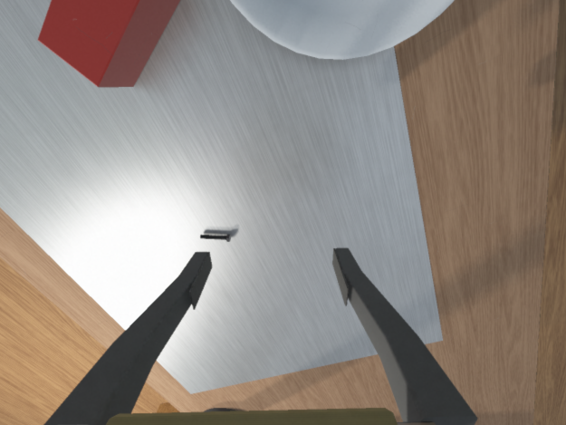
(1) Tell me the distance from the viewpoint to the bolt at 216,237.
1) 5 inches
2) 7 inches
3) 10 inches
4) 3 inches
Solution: 3
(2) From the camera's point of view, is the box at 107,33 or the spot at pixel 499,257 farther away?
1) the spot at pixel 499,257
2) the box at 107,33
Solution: 1
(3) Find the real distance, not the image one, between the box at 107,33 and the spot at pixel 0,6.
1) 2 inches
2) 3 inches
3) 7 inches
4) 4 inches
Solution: 4
